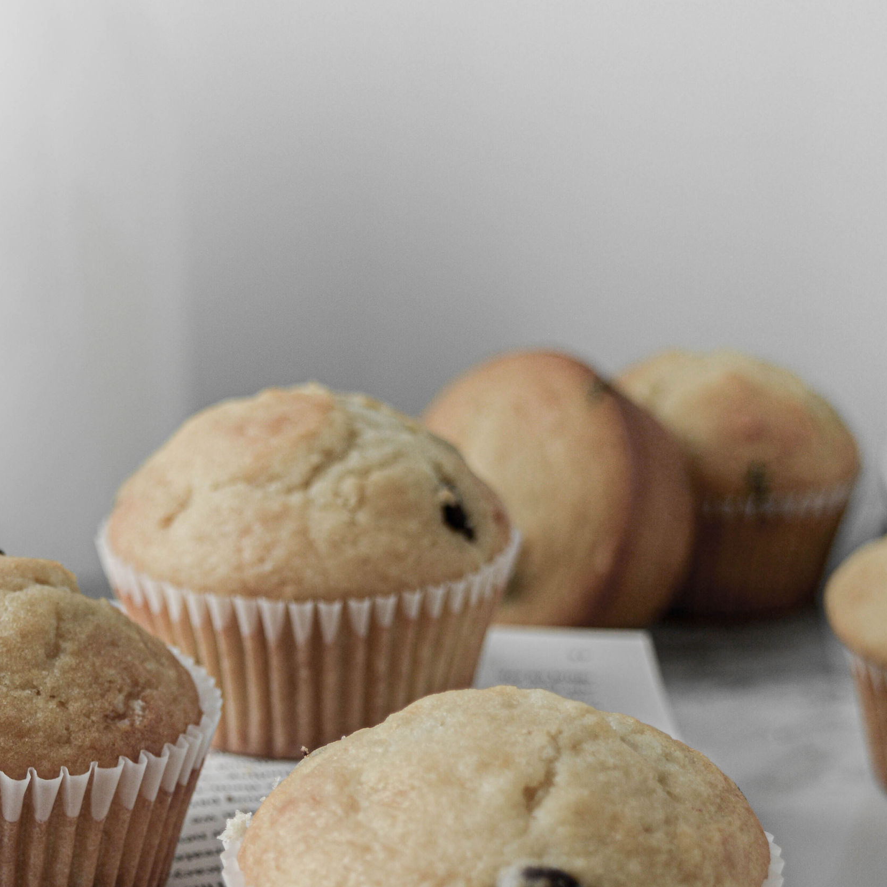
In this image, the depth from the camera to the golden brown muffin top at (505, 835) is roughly 35.3 cm.
